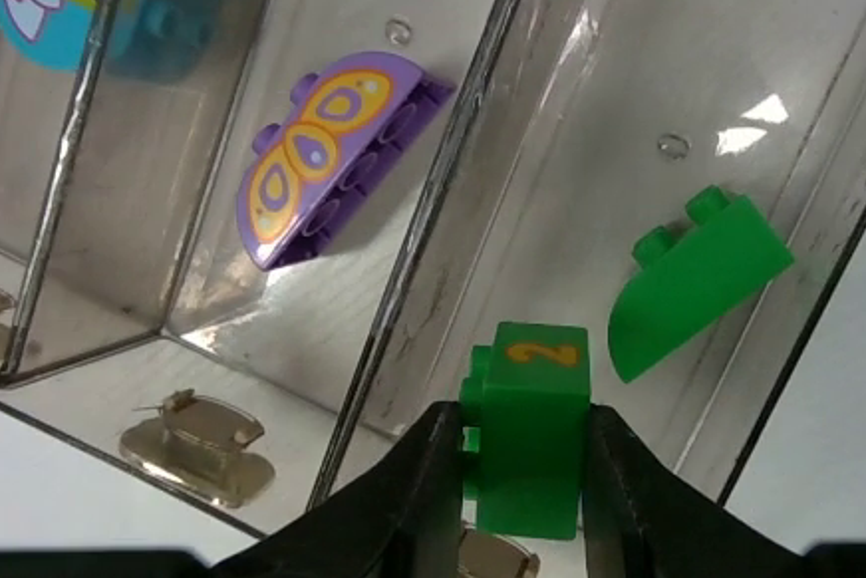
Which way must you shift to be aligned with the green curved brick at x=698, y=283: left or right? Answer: right
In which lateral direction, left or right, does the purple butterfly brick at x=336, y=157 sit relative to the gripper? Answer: left
